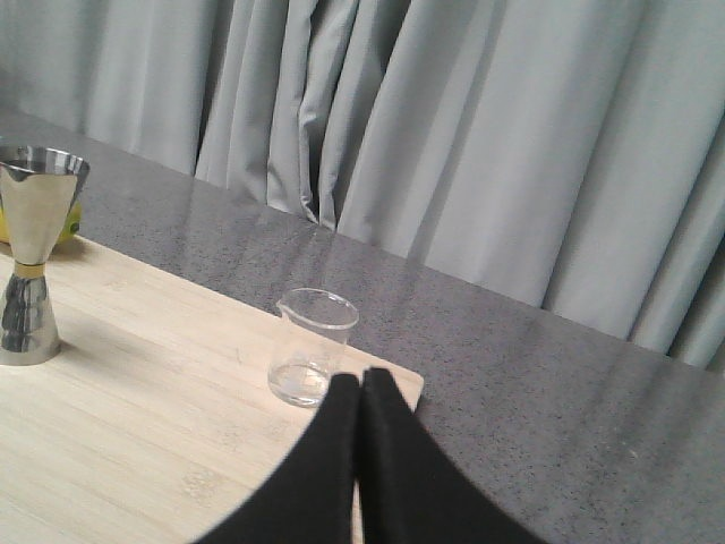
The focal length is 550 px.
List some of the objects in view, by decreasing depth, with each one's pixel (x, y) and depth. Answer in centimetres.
- gray curtain: [565, 158], 67.5 cm
- yellow object: [71, 224], 43.4 cm
- clear glass beaker: [315, 326], 33.3 cm
- light wooden board: [156, 415], 31.0 cm
- silver metal jigger: [39, 186], 29.6 cm

